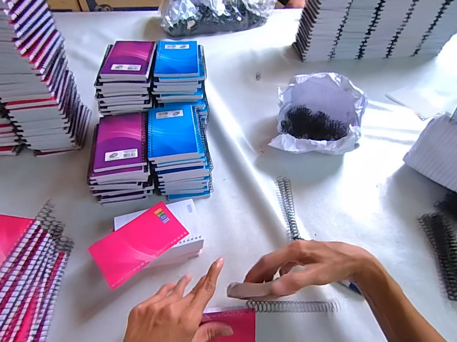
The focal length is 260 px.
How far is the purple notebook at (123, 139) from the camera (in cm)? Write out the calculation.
Edges: (120, 115), (119, 168)
Real size ~ 9.3 cm
Size in the image = sqrt((120 - 119)**2 + (168 - 115)**2) = 53 px
Depth = focal length * real size / size in the image = 260 * 9.3 / 53 = 45.6 cm
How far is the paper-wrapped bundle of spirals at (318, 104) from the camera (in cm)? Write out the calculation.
Edges: (278, 111), (365, 111)
Real size ~ 18.8 cm
Size in the image = 365 - 278 = 87 px
Depth = focal length * real size / size in the image = 260 * 18.8 / 87 = 56.2 cm
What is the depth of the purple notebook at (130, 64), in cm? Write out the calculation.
Edges: (102, 63), (151, 62)
Real size ~ 9.5 cm
Size in the image = sqrt((151 - 102)**2 + (63 - 62)**2) = 49 px
Depth = focal length * real size / size in the image = 260 * 9.5 / 49 = 50.4 cm
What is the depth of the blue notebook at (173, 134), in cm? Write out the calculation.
Edges: (173, 106), (173, 161)
Real size ~ 9.8 cm
Size in the image = 161 - 106 = 55 px
Depth = focal length * real size / size in the image = 260 * 9.8 / 55 = 46.3 cm
